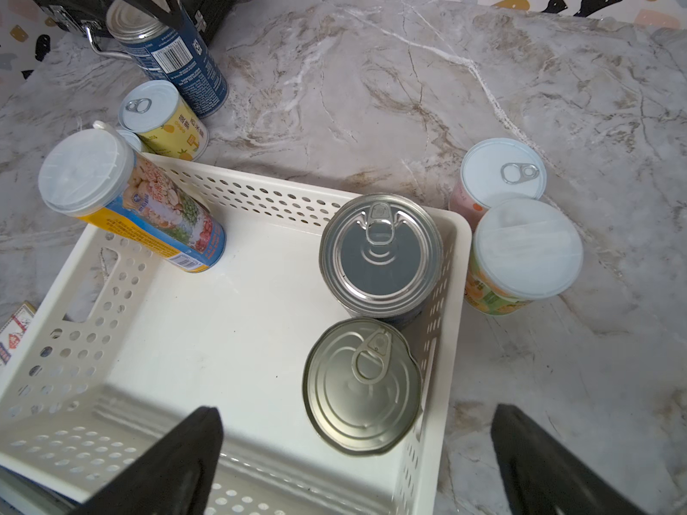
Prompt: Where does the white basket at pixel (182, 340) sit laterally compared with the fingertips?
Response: left by 0.188m

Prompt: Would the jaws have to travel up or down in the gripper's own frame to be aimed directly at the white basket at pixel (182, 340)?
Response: down

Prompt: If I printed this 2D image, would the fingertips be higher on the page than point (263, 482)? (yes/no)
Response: yes

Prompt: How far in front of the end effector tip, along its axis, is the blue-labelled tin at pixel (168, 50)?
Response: about 0.327m

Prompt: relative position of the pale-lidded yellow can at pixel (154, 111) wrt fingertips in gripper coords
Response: left by 0.242m; up by 0.077m; forward by 0.309m

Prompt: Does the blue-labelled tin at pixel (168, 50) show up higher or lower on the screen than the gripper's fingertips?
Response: higher

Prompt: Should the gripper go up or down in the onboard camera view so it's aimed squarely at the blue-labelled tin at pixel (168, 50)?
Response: up

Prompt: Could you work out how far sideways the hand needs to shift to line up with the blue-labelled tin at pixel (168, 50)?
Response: left by 0.220m

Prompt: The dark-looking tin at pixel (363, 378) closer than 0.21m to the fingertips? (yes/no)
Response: yes

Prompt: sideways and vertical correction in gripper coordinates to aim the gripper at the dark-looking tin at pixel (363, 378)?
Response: right by 0.002m; down by 0.054m

